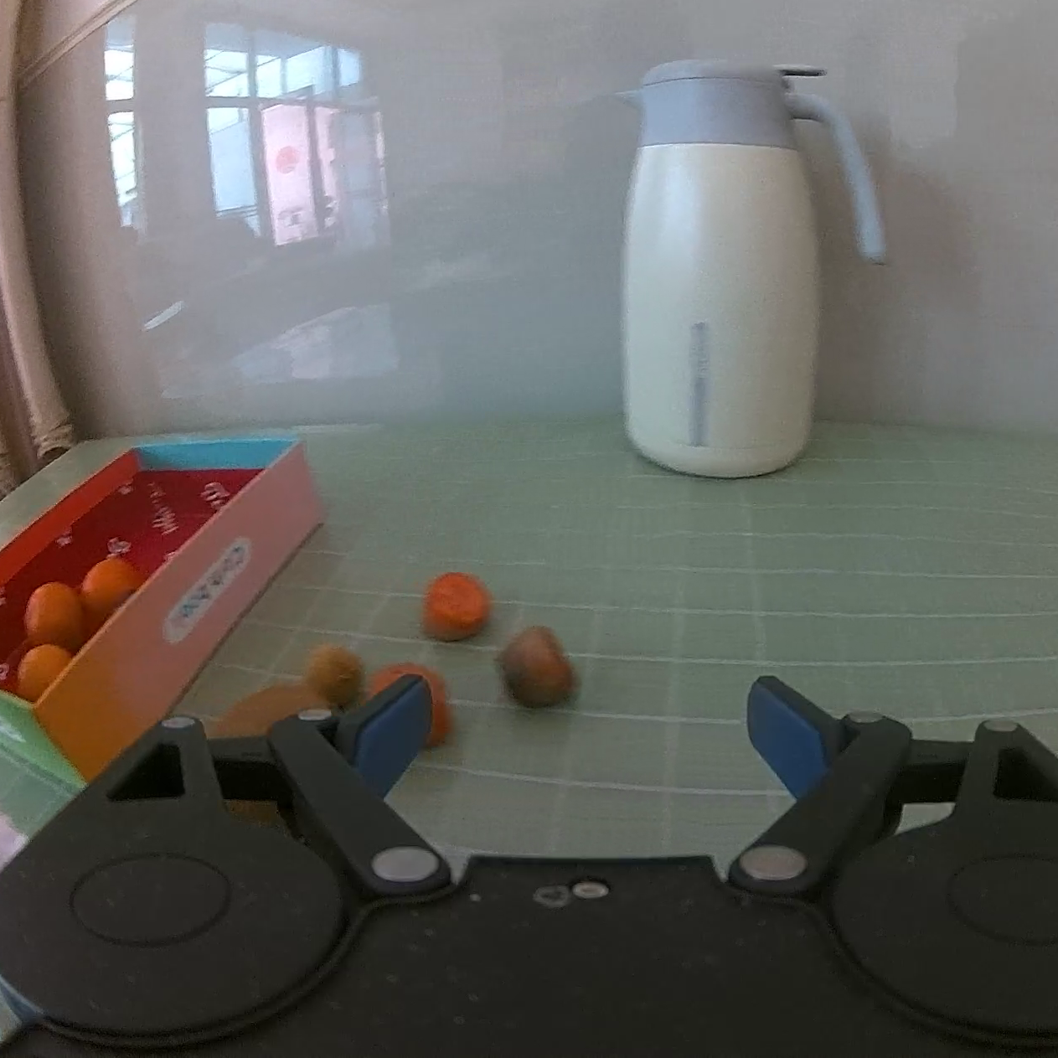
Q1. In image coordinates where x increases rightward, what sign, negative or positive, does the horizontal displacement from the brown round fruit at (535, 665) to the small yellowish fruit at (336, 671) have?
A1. negative

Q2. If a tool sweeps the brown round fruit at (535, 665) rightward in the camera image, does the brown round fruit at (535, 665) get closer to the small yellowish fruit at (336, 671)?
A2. no

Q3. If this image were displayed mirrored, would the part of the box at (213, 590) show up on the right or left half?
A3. right

